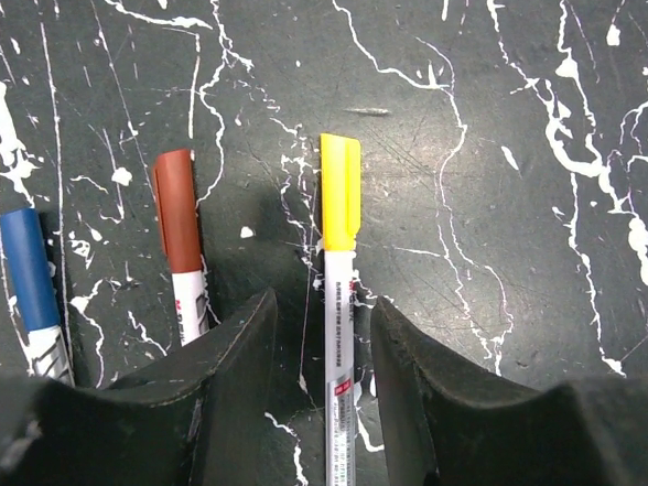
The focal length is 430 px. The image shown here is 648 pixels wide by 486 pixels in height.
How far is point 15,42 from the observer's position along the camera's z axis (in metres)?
0.15

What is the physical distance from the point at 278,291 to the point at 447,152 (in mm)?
81

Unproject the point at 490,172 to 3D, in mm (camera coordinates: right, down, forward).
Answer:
(63, -26, 162)

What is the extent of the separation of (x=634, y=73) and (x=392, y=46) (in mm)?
93

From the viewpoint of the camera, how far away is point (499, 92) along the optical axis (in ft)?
0.52

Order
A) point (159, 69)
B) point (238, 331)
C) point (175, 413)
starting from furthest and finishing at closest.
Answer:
point (159, 69), point (238, 331), point (175, 413)

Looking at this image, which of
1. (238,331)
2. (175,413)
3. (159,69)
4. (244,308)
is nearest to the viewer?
(175,413)

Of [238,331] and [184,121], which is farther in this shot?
[184,121]

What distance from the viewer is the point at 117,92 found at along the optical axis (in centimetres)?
15.3

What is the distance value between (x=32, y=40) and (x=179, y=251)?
0.09 meters

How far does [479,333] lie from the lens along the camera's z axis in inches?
6.54

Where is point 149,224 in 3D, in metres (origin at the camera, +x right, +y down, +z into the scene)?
(-0.063, -0.007, 0.157)

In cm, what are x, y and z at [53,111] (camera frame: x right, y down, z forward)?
(-9.6, -4.6, 15.3)

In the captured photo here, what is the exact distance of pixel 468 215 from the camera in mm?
162

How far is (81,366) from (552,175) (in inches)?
7.53

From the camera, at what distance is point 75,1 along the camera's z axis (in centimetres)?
15.0

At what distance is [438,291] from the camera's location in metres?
0.16

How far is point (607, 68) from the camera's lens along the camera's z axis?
0.16 m

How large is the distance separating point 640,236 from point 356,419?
132 mm

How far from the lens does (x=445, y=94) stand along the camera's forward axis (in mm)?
159

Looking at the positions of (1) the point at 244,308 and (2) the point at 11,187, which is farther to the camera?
(2) the point at 11,187

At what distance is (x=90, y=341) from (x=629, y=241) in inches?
8.24
